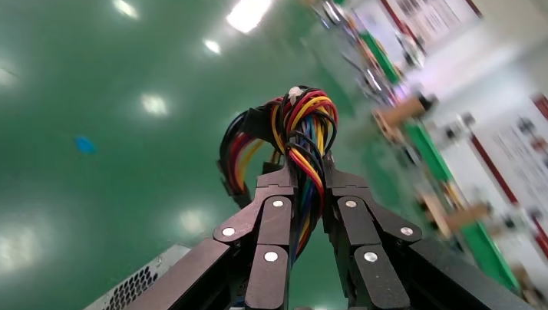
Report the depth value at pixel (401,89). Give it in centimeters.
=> Roughly 505.7 cm from the viewpoint.
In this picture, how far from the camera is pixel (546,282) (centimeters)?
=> I'd estimate 481.8 cm.
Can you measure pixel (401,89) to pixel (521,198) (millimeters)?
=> They're about 2403 mm apart.
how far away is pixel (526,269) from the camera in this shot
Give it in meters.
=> Its depth is about 4.907 m.
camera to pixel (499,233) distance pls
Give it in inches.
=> It's 194.1 in away.
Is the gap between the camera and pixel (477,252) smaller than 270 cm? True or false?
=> False
